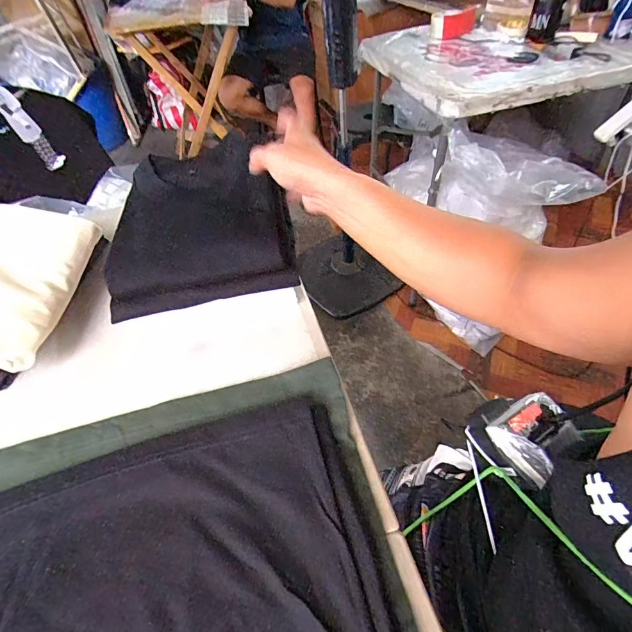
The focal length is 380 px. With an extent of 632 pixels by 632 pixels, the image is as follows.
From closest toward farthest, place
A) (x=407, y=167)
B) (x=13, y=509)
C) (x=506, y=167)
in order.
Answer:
(x=13, y=509), (x=506, y=167), (x=407, y=167)

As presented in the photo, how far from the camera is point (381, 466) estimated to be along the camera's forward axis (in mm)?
1075

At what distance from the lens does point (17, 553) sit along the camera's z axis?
0.311 m

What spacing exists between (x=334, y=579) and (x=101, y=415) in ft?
1.022

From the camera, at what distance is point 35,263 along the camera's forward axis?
1.515 ft

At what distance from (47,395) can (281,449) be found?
0.997 ft

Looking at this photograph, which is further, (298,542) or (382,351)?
(382,351)

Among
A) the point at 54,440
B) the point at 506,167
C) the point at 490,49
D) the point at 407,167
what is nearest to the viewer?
the point at 54,440

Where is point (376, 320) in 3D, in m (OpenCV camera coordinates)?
(0.234, 0.019, 1.455)

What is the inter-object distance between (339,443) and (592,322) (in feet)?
0.733

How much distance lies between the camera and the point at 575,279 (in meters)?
0.286

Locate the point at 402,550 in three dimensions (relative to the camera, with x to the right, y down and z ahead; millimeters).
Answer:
(69, 189, 303)

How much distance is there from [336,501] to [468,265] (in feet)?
0.819

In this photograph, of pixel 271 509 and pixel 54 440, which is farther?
pixel 54 440

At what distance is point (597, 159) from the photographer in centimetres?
198.4

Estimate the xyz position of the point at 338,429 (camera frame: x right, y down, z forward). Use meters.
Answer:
(0.022, 0.108, 0.358)

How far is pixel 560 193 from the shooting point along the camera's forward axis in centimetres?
97.0

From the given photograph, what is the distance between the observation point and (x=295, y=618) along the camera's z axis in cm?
26.6

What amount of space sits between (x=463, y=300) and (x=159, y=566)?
35.6cm

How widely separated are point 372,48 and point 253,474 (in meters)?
1.288

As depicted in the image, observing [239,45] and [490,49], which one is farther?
[239,45]

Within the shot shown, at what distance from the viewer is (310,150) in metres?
0.392

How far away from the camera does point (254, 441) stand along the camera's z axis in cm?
34.7
